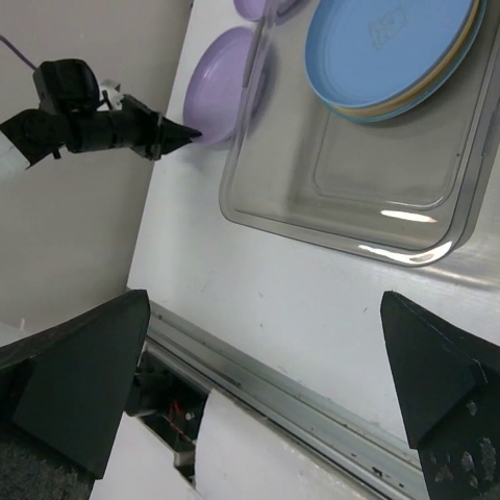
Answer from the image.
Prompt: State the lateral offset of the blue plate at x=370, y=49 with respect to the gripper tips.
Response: Roughly 10.3 cm to the right for the blue plate at x=370, y=49.

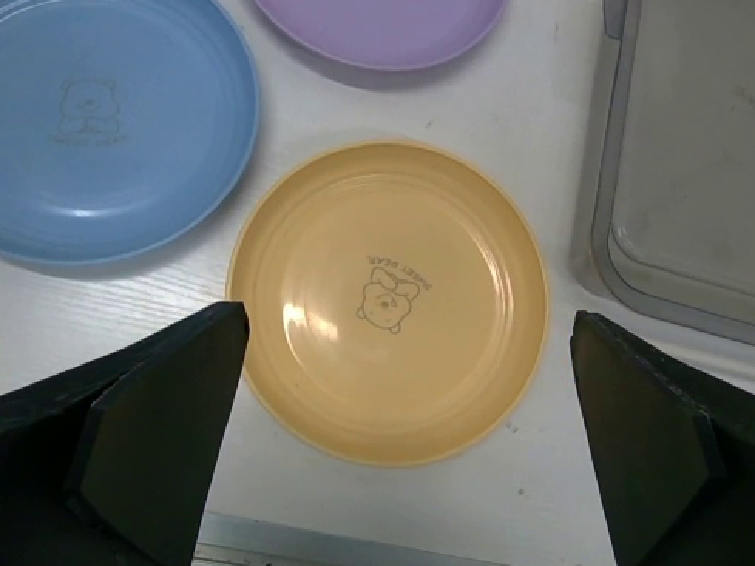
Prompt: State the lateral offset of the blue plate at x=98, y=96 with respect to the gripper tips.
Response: Roughly 19.7 cm to the left for the blue plate at x=98, y=96.

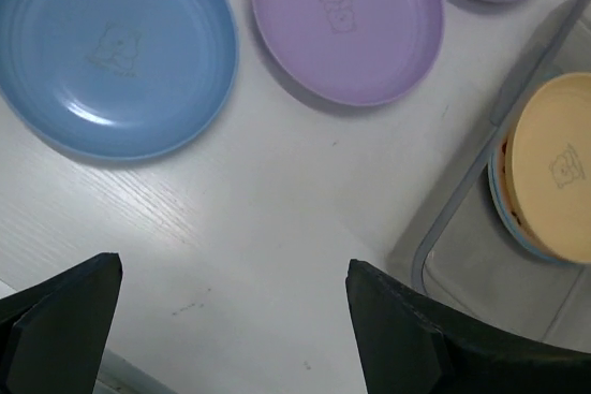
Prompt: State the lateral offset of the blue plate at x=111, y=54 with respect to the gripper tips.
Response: Roughly 11.2 cm to the left for the blue plate at x=111, y=54.

